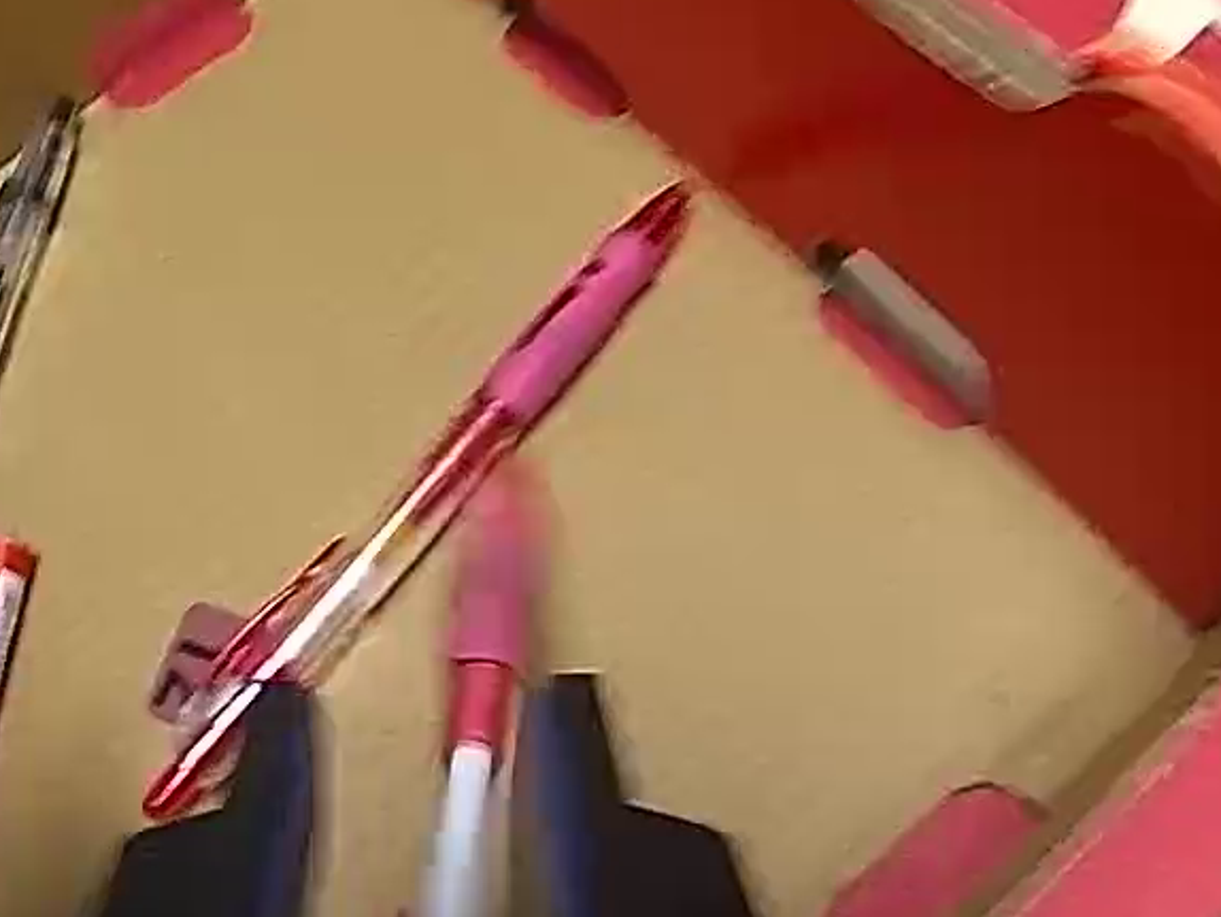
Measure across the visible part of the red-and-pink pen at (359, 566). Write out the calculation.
Physical span ≈ 13.9 cm
Opposite edges: (145, 797), (691, 209)
Span in the image = √((691 - 145)² + (797 - 209)²) = 802 px
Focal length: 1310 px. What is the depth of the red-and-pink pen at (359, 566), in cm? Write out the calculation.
Depth = focal length × physical span / span in the image = 1310 × 13.9 / 802 = 22.7 cm
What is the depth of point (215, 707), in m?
0.202
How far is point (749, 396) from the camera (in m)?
0.216
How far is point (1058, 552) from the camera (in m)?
0.190
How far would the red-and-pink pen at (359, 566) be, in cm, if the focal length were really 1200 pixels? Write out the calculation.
Depth = focal length × physical span / span in the image = 1200 × 13.9 / 802 = 20.8 cm
